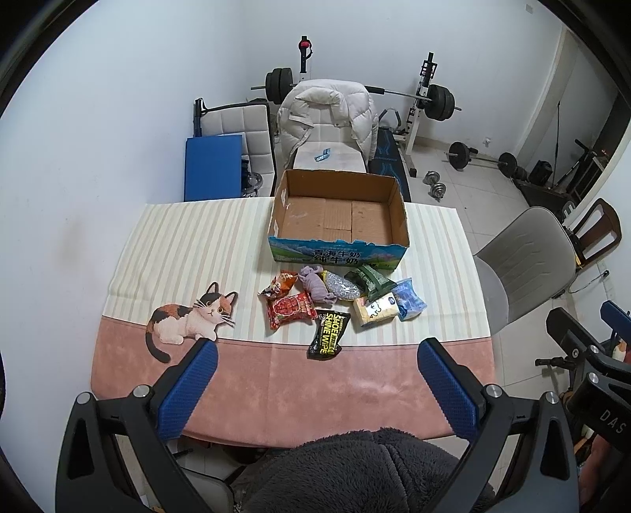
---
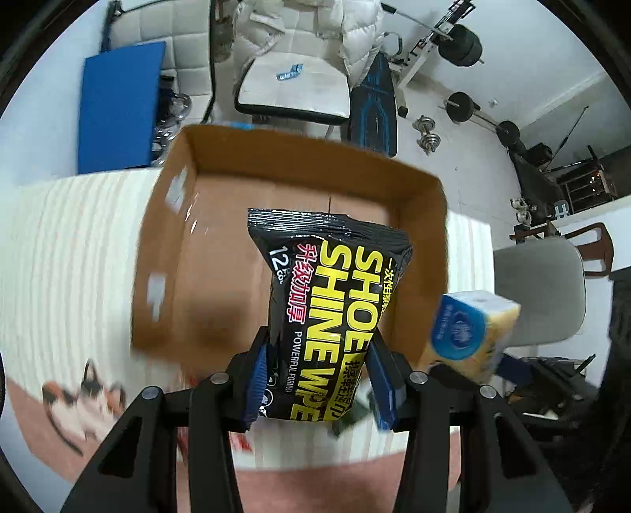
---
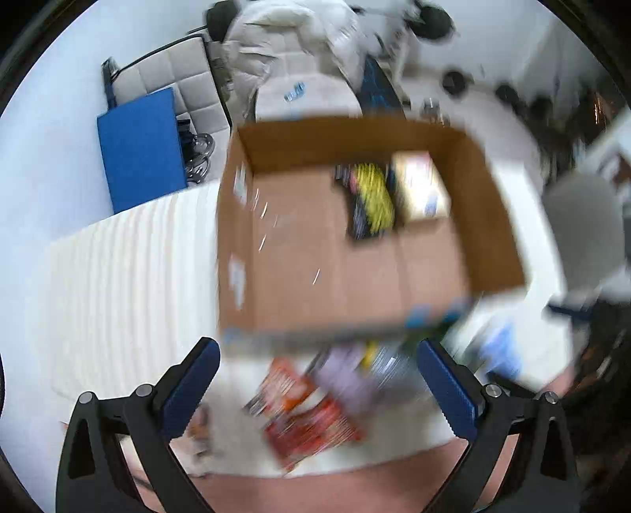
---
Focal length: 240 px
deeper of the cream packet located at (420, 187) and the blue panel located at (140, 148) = the blue panel
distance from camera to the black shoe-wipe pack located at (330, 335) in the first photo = 518 mm
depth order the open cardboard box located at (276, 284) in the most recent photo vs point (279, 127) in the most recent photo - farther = the open cardboard box located at (276, 284) in the most recent photo
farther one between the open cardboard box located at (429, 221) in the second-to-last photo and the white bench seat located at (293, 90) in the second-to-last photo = the white bench seat
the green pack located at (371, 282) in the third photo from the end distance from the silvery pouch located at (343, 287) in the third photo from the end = 68 mm
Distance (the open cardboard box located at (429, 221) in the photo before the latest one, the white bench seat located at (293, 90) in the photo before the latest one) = 725 mm
